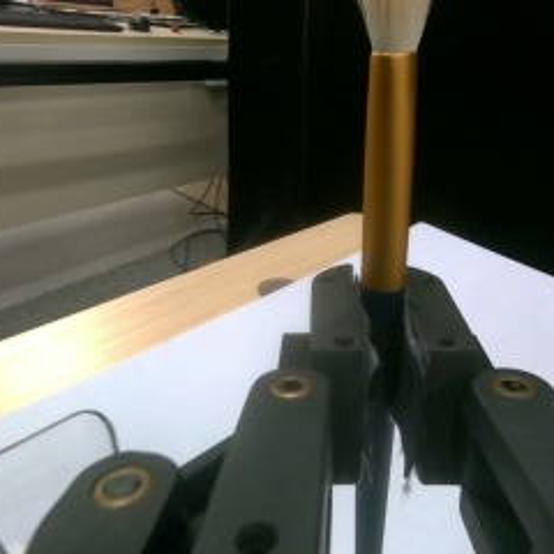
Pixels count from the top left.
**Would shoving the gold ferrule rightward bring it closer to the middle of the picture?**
No

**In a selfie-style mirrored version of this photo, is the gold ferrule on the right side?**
No

